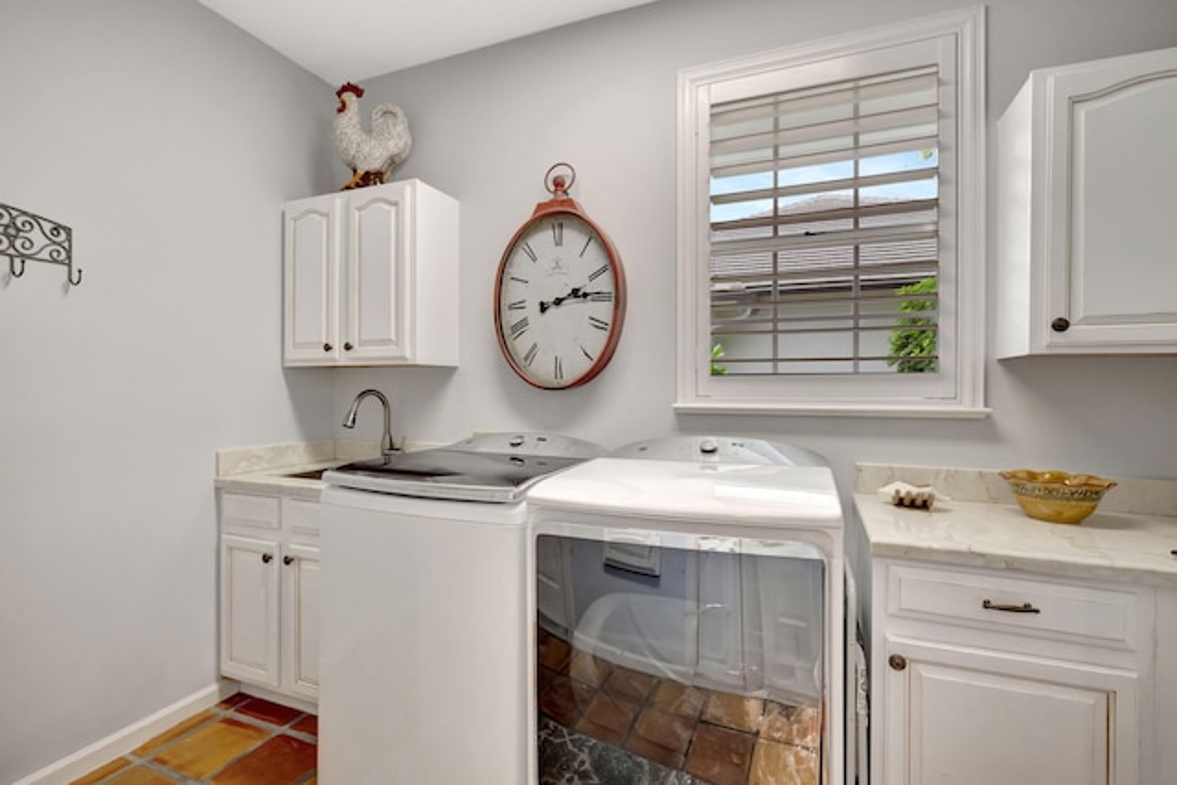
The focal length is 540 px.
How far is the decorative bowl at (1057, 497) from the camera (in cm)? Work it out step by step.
Opposite edges: (998, 473), (1115, 487)
Real size ≈ 30.1 cm
Apparent size = sqrt((1115 - 998)^2 + (487 - 473)^2) = 118 px
Depth = focal length * real size / apparent size = 540 * 30.1 / 118 = 137.7 cm
